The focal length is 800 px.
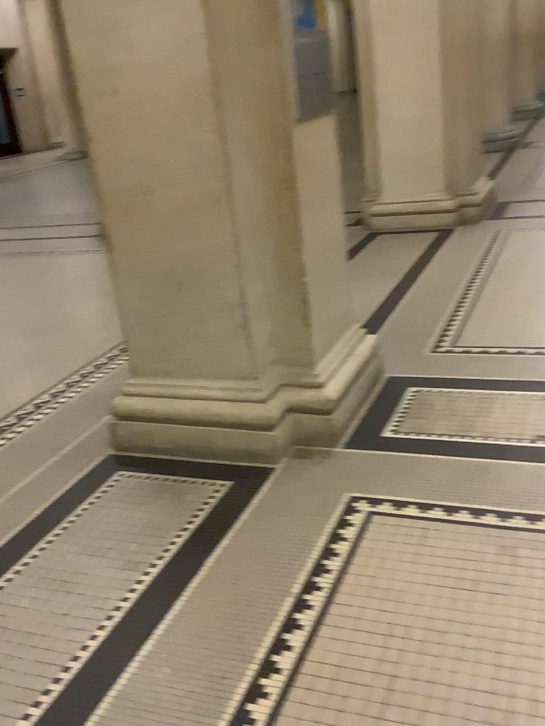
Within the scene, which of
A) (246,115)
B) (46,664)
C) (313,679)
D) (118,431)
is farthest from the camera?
(118,431)

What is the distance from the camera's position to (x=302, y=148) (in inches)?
114

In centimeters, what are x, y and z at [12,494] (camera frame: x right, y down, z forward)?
(-94, 48, 290)

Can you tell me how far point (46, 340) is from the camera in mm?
4650

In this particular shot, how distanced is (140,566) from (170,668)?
47 cm

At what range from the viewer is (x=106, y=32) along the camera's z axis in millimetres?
2629

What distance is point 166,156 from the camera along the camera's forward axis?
272cm

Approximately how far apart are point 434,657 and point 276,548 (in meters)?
0.65

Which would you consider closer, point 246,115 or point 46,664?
point 46,664

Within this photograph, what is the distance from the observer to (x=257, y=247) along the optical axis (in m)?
2.88

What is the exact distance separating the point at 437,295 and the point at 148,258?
7.29ft

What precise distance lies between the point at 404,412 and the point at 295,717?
162cm

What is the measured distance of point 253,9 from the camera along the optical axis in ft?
8.55

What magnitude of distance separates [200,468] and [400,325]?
65.6 inches

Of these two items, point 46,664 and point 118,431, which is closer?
point 46,664

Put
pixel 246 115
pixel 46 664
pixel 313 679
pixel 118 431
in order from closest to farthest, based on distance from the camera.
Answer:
pixel 313 679 → pixel 46 664 → pixel 246 115 → pixel 118 431

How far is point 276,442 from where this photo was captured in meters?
2.93

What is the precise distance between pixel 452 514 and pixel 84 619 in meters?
1.13

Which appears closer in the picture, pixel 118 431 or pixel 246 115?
pixel 246 115

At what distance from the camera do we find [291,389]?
2.98 metres

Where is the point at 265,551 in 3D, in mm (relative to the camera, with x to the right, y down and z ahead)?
(-23, 563, 2386)

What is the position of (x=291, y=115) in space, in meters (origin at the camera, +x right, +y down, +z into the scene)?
(0.07, -0.88, 2.82)

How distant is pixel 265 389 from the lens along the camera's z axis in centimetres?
298
